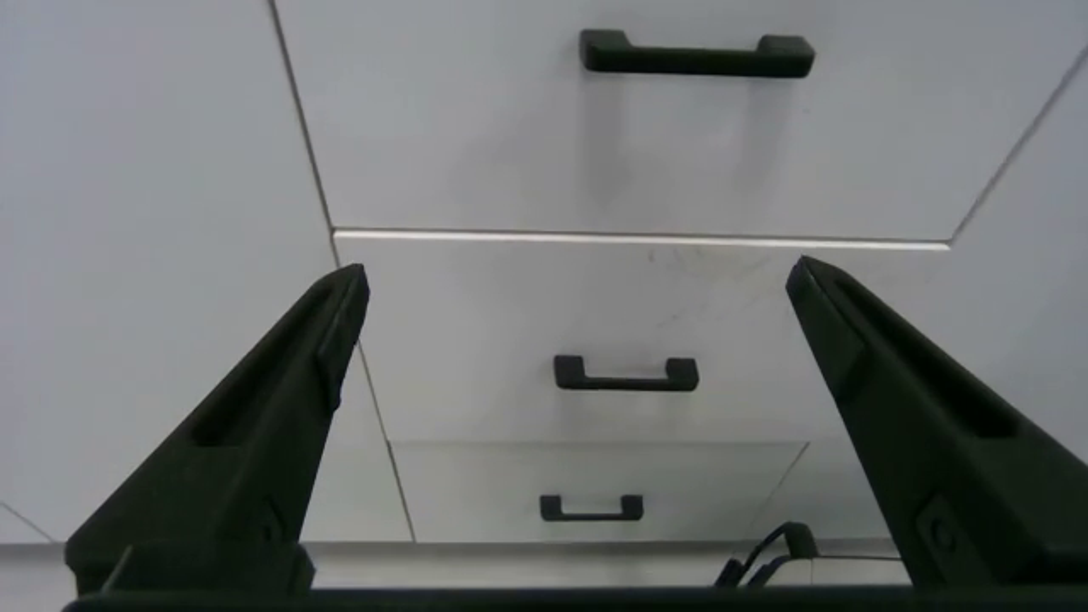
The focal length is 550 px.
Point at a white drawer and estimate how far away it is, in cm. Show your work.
Position in the image: (473, 485)
Opposite edges: (403, 492), (770, 492)
Span in pixels = 770 - 403 = 367 px
Real span ~ 35.6 cm
Depth = focal length * real span / span in pixels = 550 * 35.6 / 367 = 53.4 cm
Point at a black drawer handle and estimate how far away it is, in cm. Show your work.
Position in the image: (784, 56)
Opposite edges: (580, 50), (812, 57)
Span in pixels = sqrt((812 - 580)**2 + (57 - 50)**2) = 232 px
Real span ~ 10.1 cm
Depth = focal length * real span / span in pixels = 550 * 10.1 / 232 = 23.9 cm
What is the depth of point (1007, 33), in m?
0.249
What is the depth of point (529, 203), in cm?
30.1
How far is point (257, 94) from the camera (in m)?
0.256
